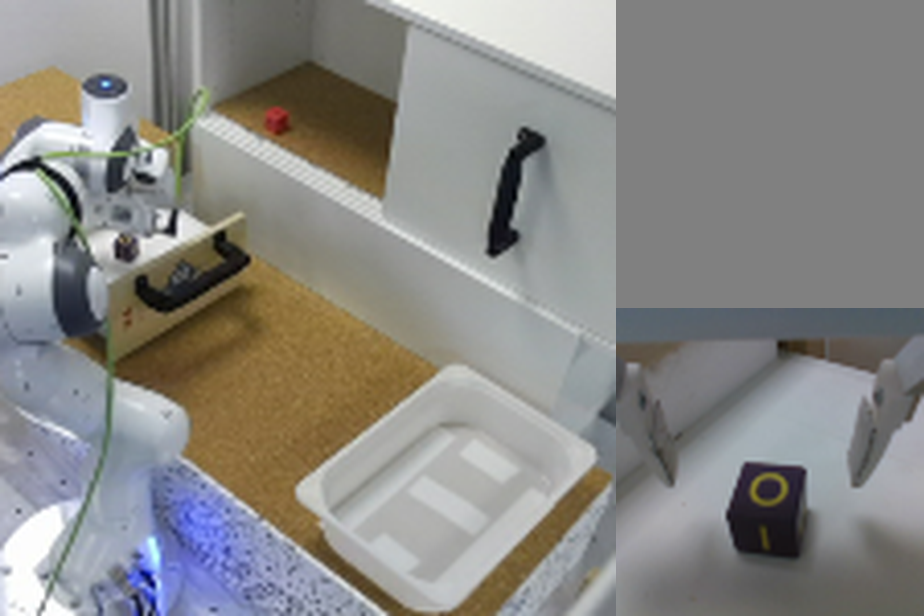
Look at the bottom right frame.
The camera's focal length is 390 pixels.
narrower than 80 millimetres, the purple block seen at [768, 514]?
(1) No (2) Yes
2
